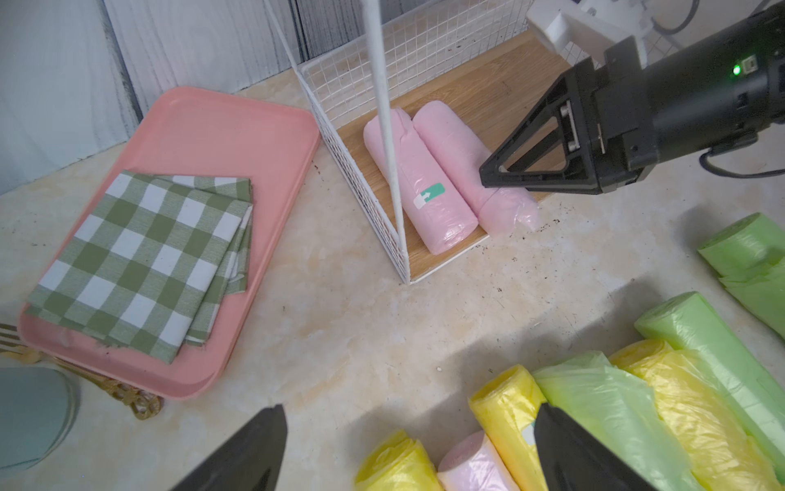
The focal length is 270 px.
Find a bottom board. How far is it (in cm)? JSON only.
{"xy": [488, 84], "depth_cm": 32.6}
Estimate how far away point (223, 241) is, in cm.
26.9
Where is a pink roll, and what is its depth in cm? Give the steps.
Position in the image: (458, 145)
Endpoints: (417, 112), (517, 223)
Size in the image = √((517 - 417)² + (223 - 112)²) = 149 px
Physical size ≈ 13.7 cm
Distance from the camera = focal length · physical size / size in the image = 270 · 13.7 / 149 = 24.8 cm
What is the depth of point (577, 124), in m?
0.17
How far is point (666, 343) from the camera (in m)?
0.21
